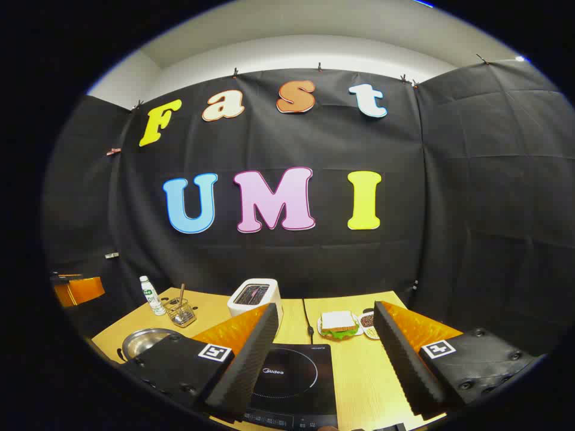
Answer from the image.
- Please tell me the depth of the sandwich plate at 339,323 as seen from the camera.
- 18.9 inches
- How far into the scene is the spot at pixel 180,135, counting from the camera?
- 34.1 inches
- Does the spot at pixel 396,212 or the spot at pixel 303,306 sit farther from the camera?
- The spot at pixel 396,212
